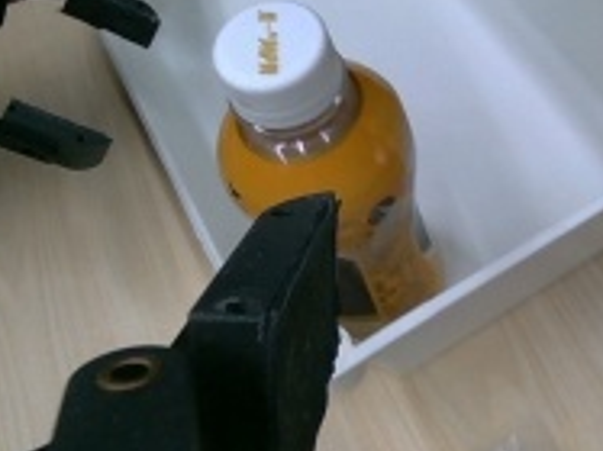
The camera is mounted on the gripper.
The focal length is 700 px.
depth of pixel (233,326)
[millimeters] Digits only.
71

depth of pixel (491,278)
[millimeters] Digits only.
227

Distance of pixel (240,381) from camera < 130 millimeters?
yes

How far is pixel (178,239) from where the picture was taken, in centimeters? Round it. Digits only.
36

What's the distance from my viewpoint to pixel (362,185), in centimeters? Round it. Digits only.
20

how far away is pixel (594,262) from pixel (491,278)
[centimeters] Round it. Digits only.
10

